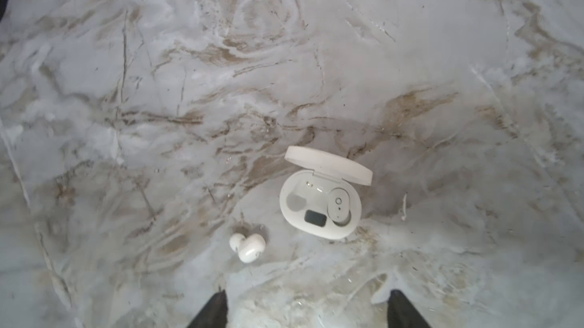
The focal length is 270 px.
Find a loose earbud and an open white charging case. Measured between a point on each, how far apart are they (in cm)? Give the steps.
Loose earbud: at (248, 248), depth ≈ 19.7 cm
Open white charging case: at (320, 205), depth ≈ 19.1 cm
Offset in the image plane ≈ 6.1 cm
Depth offset = 19.7 − 19.1 = 0.6 cm
Distance = √(offset in the image plane² + depth offset²) = √(6.1² + 0.6²) = 6.1 cm
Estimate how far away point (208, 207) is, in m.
0.221
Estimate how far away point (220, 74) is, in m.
0.241
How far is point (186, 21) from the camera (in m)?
0.255
